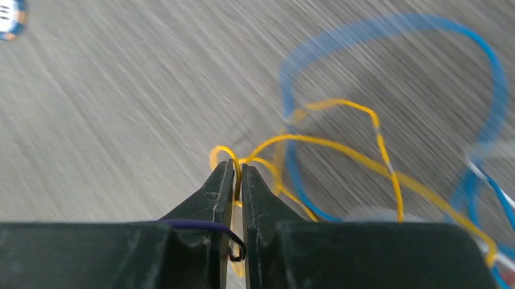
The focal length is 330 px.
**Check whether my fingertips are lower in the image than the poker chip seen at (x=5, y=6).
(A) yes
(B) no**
A

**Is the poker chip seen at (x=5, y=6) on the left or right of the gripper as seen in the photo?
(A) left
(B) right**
A

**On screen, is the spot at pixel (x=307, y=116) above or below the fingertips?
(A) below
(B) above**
B

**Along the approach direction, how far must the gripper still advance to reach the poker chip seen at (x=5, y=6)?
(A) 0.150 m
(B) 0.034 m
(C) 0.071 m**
A

